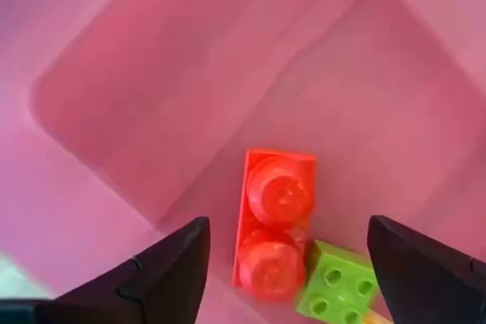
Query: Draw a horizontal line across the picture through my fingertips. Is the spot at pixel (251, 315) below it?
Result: Yes.
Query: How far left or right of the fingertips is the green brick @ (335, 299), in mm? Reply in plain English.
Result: With respect to the gripper tips, the lateral displacement of the green brick @ (335, 299) is 25 millimeters right.
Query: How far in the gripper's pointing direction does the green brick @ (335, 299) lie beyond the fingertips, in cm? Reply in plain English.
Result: The approach depth from the fingertips to the green brick @ (335, 299) is about 3.1 centimeters.
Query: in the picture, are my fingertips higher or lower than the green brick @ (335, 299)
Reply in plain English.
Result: The fingertips are higher in the picture.
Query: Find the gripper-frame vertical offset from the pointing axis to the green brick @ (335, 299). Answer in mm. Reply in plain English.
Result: In the tool frame, the vertical correction needed to align with the green brick @ (335, 299) is 56 millimeters down.
